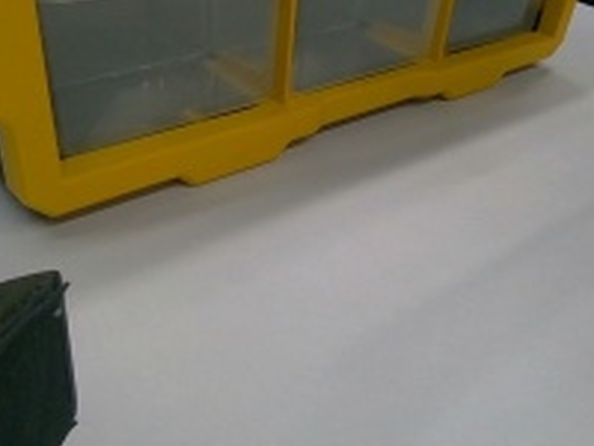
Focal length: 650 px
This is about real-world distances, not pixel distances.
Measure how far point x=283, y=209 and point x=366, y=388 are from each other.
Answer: They're about 10.5 centimeters apart.
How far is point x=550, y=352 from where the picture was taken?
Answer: Its depth is about 23.8 centimeters.
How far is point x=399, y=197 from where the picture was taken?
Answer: I'd estimate 31.3 centimeters.
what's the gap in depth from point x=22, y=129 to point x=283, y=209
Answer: 6.1 centimeters, approximately.
